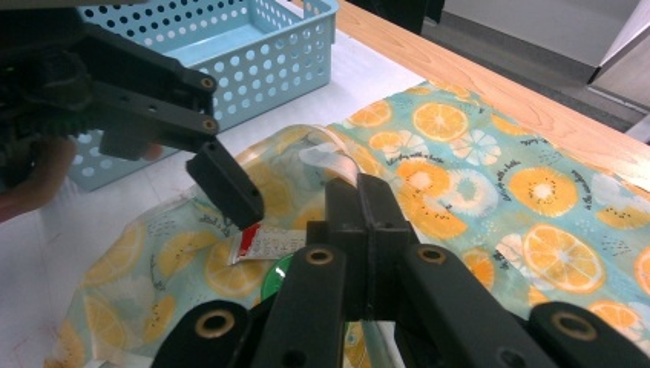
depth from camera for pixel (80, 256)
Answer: Close to 25.4 centimetres.
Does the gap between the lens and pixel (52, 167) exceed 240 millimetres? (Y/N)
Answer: N
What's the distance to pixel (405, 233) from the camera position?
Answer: Maybe 8.0 centimetres.
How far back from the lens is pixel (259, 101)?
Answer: Close to 33.6 centimetres.
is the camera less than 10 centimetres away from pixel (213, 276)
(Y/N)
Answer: N
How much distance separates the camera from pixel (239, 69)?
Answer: The depth is 29.7 centimetres.
